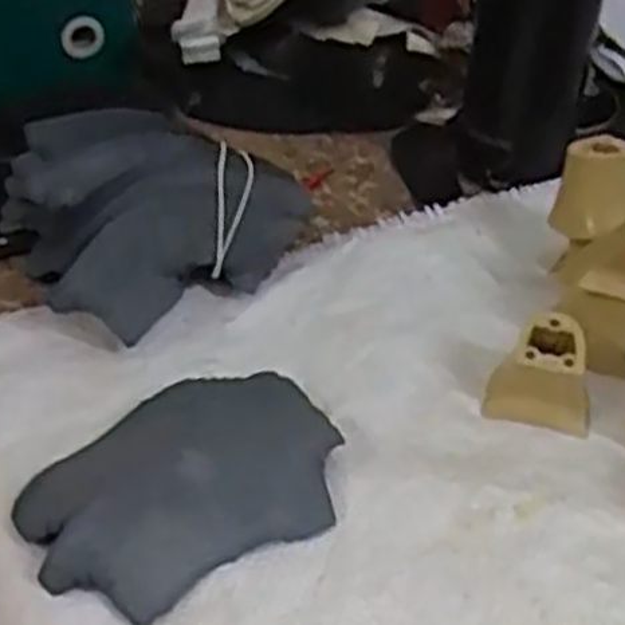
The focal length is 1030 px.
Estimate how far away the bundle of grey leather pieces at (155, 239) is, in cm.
49.6
